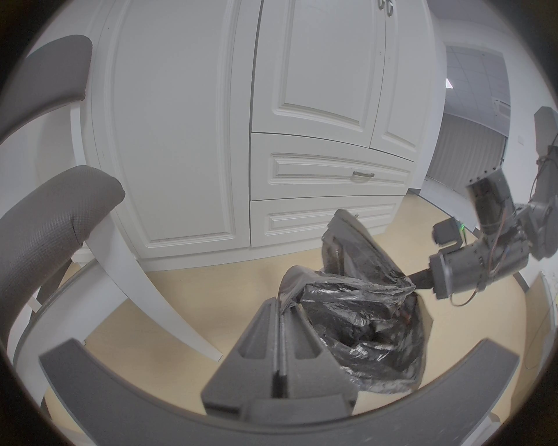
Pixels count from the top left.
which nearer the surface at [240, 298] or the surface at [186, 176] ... The surface at [186, 176]
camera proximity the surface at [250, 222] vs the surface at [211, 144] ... The surface at [211, 144]
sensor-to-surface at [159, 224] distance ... 367mm
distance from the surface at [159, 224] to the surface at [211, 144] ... 272mm
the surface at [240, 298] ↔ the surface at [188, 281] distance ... 200mm
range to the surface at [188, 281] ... 461mm
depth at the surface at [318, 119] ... 341mm
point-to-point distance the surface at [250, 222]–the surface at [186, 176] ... 227mm
